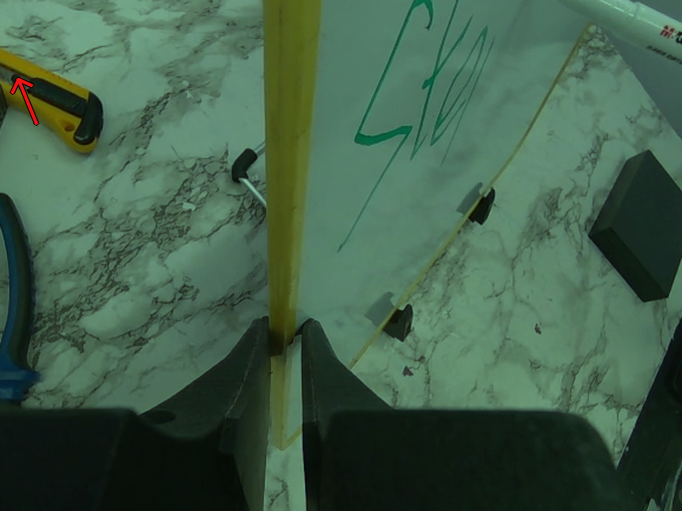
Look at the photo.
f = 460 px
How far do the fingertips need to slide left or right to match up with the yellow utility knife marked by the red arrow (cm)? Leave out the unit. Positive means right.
-16.3
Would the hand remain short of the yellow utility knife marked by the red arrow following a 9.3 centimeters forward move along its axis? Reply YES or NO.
YES
